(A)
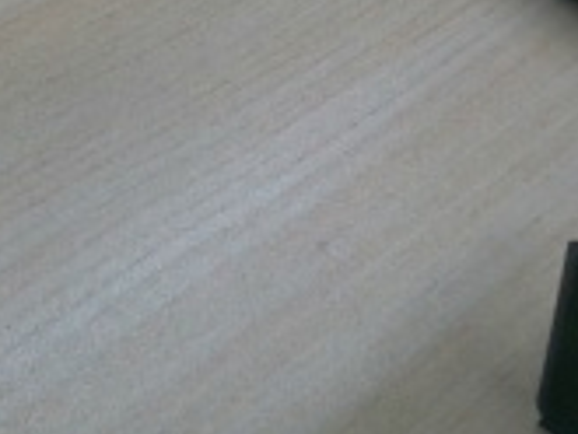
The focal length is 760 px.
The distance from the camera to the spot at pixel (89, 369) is 4.0 inches.
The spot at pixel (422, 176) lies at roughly 5.0 inches from the camera.
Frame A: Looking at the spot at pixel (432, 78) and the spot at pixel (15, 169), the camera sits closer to the spot at pixel (15, 169).
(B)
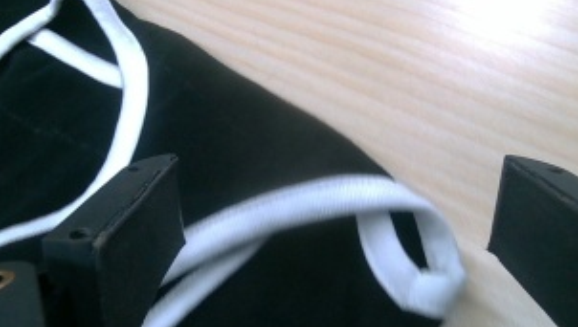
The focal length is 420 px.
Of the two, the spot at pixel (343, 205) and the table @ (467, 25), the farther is the table @ (467, 25).
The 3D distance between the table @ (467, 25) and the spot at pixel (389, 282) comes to 4.6 inches.
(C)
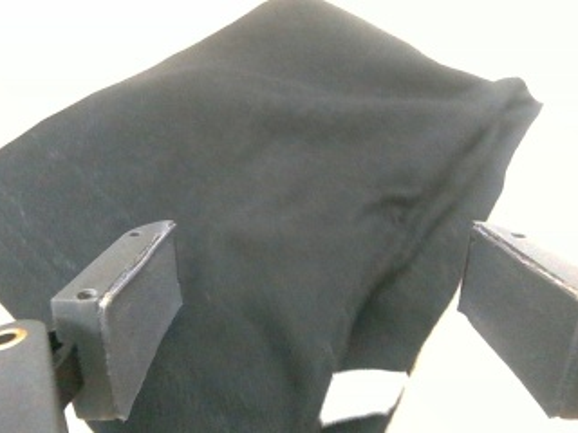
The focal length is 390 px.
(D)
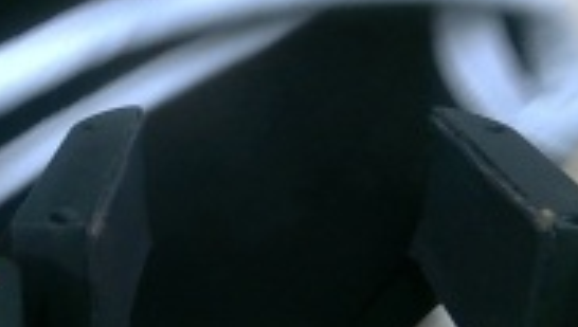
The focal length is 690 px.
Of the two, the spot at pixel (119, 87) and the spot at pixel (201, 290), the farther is the spot at pixel (119, 87).
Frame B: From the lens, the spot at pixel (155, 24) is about 7.8 inches away.
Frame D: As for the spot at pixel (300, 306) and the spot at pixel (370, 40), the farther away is the spot at pixel (370, 40).
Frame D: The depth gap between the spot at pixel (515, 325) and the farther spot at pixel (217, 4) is 2.3 inches.
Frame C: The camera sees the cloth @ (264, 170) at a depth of 7.2 inches.
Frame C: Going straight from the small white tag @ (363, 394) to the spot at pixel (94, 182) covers 5.7 inches.
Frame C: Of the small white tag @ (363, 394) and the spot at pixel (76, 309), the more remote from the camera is the small white tag @ (363, 394).
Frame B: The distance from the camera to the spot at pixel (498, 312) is 4.8 inches.
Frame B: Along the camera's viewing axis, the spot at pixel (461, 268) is 5.0 inches out.
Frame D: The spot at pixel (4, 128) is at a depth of 4.9 inches.
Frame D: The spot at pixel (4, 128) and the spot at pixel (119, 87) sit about 0.9 inches from each other.
